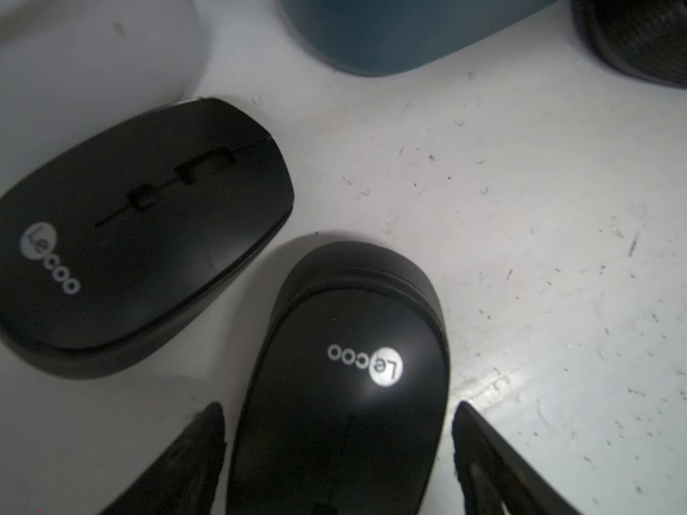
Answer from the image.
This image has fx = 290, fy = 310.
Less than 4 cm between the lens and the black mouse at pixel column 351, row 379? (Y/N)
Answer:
N
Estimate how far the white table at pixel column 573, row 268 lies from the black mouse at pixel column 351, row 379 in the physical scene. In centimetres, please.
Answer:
10.5 cm
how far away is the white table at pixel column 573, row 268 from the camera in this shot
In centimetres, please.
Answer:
12.1 cm
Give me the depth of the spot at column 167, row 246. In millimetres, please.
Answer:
78 mm
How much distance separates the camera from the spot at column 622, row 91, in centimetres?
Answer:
13.3 cm
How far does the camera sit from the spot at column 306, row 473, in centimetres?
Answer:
7.6 cm
